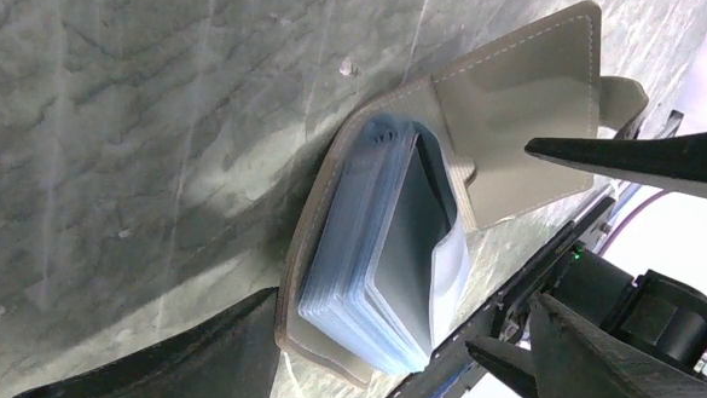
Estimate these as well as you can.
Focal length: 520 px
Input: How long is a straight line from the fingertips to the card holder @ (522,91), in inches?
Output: 3.4 inches
